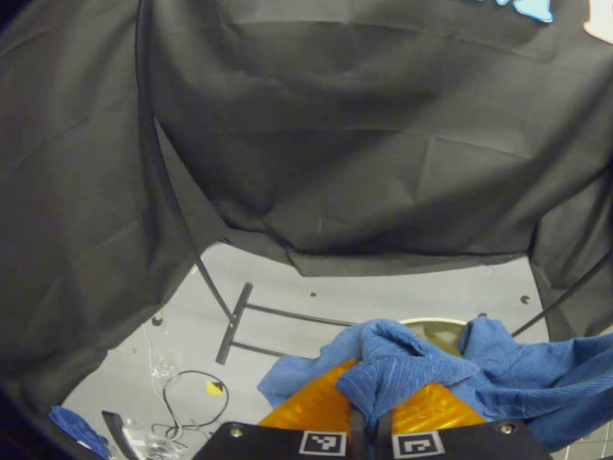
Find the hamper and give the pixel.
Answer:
[437, 329]

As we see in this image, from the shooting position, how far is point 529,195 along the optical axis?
766mm

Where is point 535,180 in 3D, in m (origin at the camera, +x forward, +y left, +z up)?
(0.723, -0.743, 0.181)

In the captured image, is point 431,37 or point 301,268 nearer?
point 431,37

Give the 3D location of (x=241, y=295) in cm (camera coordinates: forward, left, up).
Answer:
(109.0, 26.1, -28.5)

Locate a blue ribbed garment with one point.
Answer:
(545,378)

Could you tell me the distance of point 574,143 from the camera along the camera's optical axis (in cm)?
58.8

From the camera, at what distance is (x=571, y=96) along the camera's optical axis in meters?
0.481

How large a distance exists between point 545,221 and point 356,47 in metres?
0.971

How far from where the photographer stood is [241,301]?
106.6 cm

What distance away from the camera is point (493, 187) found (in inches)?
30.57

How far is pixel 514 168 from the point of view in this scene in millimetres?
706

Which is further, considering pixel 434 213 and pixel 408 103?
pixel 434 213

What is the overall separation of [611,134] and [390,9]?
0.861m

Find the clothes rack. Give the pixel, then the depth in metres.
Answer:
(236, 317), 1.029 metres

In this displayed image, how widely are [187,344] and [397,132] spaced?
110.5 cm

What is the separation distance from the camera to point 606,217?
1.988 feet

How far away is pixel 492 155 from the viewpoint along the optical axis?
0.706m

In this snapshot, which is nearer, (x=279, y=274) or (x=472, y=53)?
(x=472, y=53)

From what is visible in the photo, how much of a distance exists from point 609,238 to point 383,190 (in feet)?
2.855
